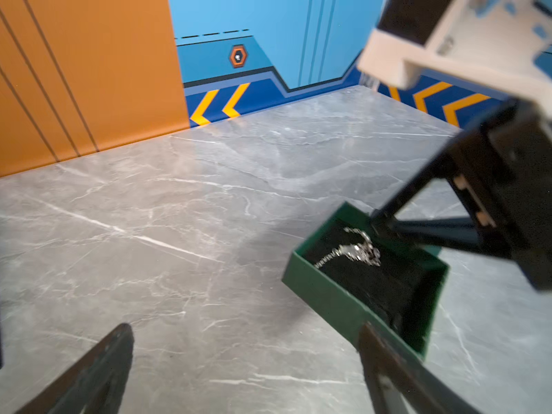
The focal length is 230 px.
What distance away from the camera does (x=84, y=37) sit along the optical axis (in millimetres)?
335

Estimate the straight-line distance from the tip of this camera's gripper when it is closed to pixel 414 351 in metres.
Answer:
0.10

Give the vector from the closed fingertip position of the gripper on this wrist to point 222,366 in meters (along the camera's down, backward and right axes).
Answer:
(0.092, -0.120, -0.039)

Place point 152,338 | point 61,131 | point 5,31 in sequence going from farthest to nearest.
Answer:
point 61,131, point 5,31, point 152,338

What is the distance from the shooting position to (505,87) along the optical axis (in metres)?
0.11

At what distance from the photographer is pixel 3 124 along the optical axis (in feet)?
1.09

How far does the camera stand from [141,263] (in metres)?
0.27

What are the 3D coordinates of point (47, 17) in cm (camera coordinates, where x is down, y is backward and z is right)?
(-26.6, -29.9, -34.0)

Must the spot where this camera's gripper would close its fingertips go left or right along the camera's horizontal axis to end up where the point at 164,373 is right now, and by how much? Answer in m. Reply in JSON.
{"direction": "left", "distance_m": 0.091}

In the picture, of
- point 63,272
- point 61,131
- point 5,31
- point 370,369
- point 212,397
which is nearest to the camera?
point 370,369

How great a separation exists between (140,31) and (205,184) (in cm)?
27.9

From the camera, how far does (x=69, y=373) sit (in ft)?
0.20

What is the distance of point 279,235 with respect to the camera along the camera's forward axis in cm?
32.4

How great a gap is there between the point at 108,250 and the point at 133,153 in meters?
0.22

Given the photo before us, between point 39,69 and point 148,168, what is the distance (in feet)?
0.71

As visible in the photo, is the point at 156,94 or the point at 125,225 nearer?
the point at 125,225

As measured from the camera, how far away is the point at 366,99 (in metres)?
0.66

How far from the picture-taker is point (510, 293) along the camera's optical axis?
30.6 centimetres

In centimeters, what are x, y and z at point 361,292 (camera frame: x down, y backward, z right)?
(5.4, -16.7, 5.6)

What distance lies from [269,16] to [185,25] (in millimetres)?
192

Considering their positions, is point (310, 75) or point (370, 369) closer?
point (370, 369)

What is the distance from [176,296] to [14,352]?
6.10 inches

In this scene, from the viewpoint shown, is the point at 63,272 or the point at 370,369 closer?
the point at 370,369

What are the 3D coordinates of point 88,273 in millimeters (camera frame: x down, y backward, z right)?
(75, -255, -227)

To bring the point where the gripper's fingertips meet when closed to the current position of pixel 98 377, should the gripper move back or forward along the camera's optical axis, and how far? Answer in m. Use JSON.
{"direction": "back", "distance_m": 0.029}

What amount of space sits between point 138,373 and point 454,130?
0.71m

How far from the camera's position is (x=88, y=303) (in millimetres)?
234
